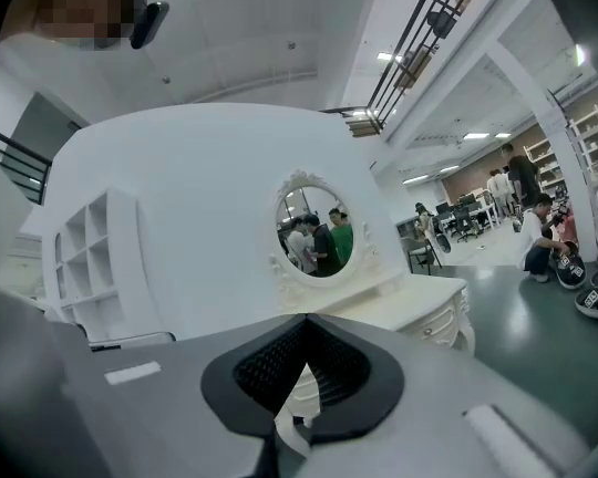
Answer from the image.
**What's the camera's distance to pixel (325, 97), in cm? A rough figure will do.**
about 362 cm

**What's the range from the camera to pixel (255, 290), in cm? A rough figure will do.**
about 89 cm

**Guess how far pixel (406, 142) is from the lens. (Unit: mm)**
about 2306 mm

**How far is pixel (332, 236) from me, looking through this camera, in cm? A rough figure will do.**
about 99 cm

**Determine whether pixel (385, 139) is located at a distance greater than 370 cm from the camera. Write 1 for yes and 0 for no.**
0

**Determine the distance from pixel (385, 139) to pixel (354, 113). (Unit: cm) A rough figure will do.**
about 98 cm

